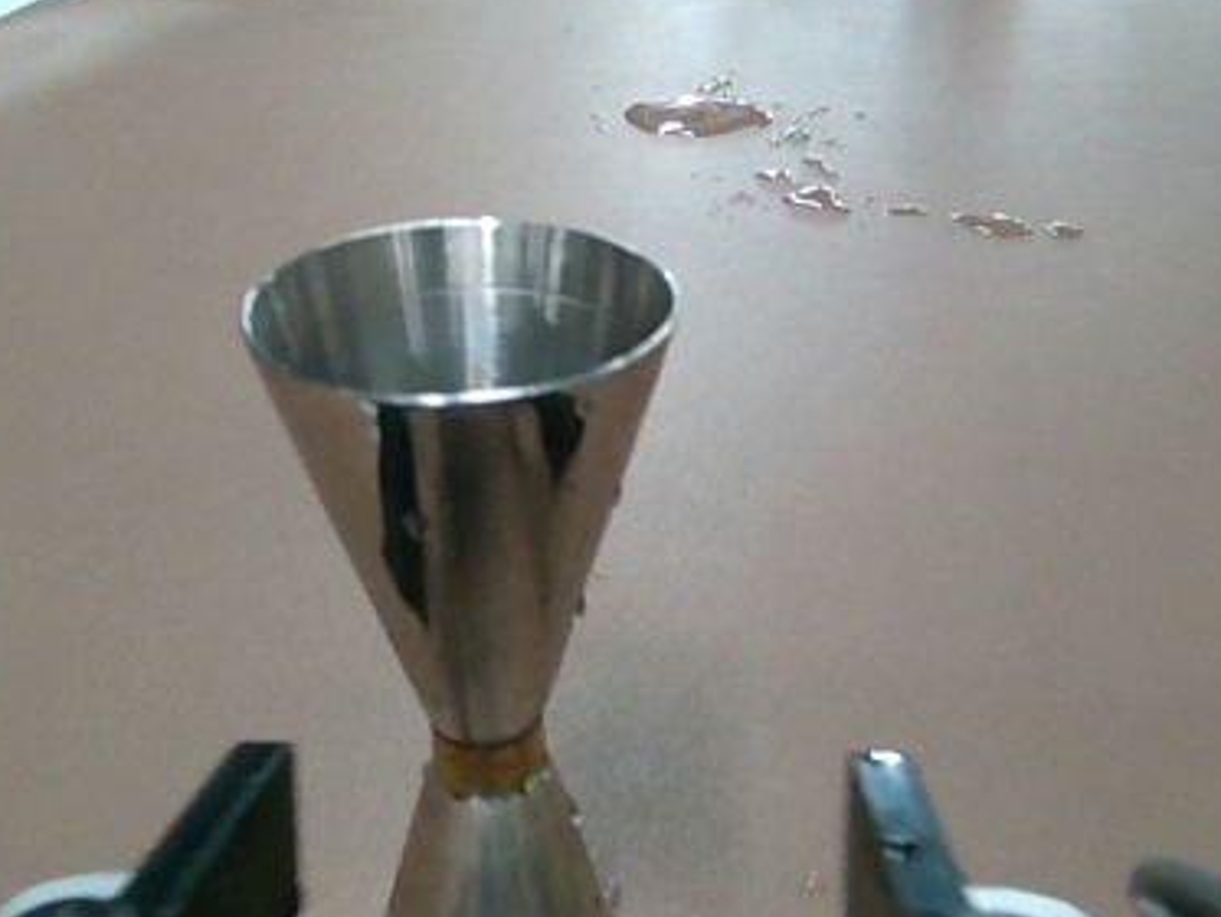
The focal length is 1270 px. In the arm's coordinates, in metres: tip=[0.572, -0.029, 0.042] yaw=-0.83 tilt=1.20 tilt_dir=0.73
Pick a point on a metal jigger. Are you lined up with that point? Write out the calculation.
Metal jigger: pixel (495, 453)
Where the gripper would land if it went straight down: (568, 841)
Gap right in the picture ≈ -0.004 m
Gap up in the picture ≈ -0.012 m (as if seen from straight overhead; perspective puts the point's pixel above the landing spot)
Picture right, in the arm's axes = (cos(yaw), sin(yaw)) = (cos(-0.83), sin(-0.83)) = (0.675, -0.738)
Picture up, in the arm's axes = (-sin(yaw), cos(yaw)) = (0.738, 0.675)
Move = gap right × picture right + gap up × picture up = -0.004 × (0.675, -0.738) + (-0.012) × (0.738, 0.675) = (-0.012, -0.005) m
New position = tip + move = (0.572, -0.029) + (-0.012, -0.005) = (0.560, -0.034) m
Distance to move = √((-0.012)² + (-0.005)²) = 0.013 m
Lined up (within 0.02 m)? 0.013 < 0.02, so yes
